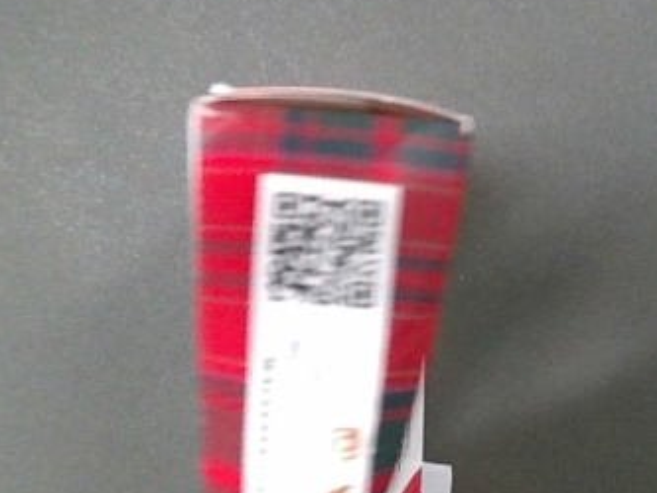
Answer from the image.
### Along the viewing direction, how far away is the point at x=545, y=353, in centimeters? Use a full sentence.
Relative to the camera, the point at x=545, y=353 sits at a depth of 20.8 centimeters.

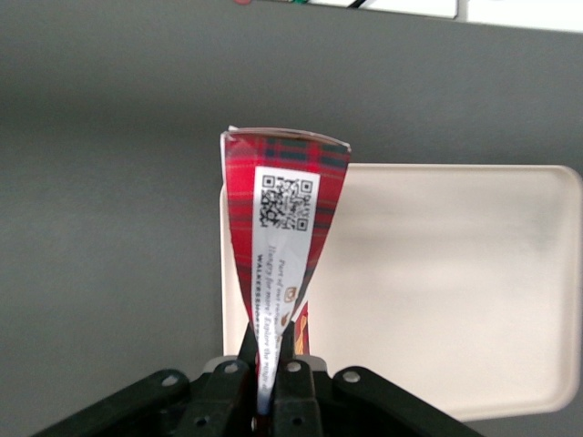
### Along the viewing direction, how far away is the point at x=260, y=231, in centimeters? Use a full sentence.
Relative to the camera, the point at x=260, y=231 sits at a depth of 10.7 centimeters.

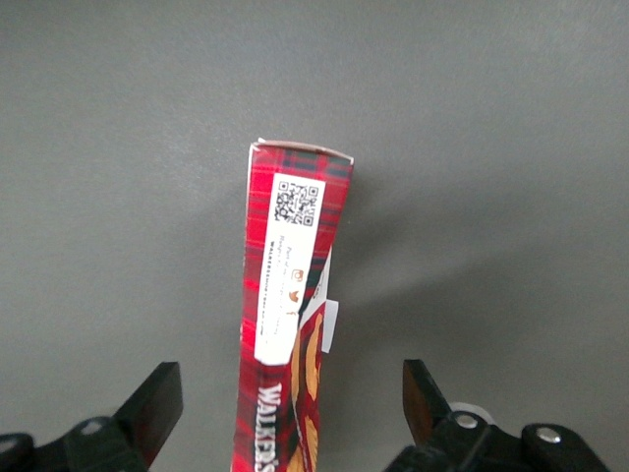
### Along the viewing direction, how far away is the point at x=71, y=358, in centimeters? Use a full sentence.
Relative to the camera, the point at x=71, y=358 sits at a depth of 26.0 centimeters.

